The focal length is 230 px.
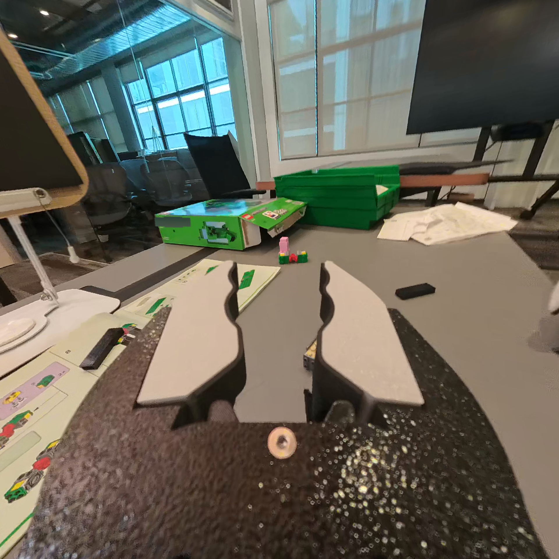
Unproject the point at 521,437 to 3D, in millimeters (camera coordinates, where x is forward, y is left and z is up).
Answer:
(158, -163, -106)

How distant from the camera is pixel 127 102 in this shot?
182.32 inches

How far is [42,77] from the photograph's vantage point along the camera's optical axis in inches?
172.68

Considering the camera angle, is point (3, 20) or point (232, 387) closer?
point (232, 387)

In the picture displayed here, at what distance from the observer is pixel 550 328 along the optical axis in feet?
0.792

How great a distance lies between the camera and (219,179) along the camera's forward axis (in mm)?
1390

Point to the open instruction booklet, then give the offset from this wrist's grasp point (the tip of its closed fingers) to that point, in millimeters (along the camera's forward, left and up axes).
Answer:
(54, 372), offset (100, 234, -105)

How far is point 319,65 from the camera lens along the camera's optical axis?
11.427 feet

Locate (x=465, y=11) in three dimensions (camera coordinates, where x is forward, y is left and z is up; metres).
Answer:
(1.798, -1.427, 2.052)

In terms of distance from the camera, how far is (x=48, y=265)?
101.22 inches

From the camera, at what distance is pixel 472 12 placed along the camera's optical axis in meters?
1.786

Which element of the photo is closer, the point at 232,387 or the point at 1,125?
the point at 232,387

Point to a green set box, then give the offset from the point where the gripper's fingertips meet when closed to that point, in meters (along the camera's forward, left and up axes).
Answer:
(224,224), offset (0.364, 0.120, 0.111)

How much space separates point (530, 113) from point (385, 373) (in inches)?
118.40

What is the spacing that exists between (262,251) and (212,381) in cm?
45.7

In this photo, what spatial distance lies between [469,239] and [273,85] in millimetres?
4568

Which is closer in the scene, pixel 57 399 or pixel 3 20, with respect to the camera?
pixel 57 399

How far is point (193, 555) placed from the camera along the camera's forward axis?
3.7cm

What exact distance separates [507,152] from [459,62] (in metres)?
1.537

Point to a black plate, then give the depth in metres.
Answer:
(101,348), 0.249 metres
